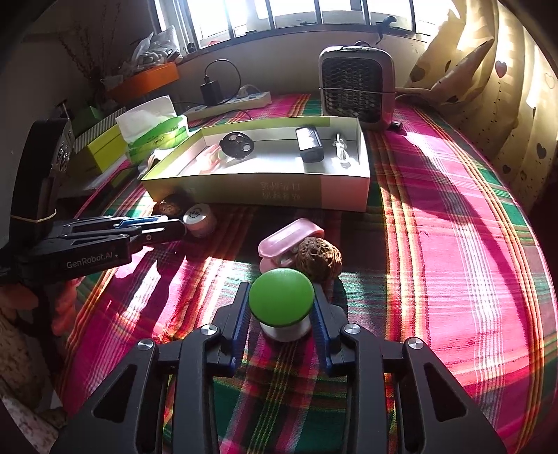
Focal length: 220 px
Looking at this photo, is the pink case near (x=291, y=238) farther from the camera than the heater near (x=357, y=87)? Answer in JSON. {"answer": false}
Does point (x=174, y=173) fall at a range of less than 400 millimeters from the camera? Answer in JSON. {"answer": true}
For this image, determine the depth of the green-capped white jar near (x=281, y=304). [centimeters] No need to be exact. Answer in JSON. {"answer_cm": 10}
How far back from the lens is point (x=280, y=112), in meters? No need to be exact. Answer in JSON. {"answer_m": 0.39}
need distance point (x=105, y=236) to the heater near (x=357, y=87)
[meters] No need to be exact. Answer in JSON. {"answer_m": 0.33}
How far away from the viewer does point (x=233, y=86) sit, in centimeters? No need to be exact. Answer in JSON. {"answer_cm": 57}
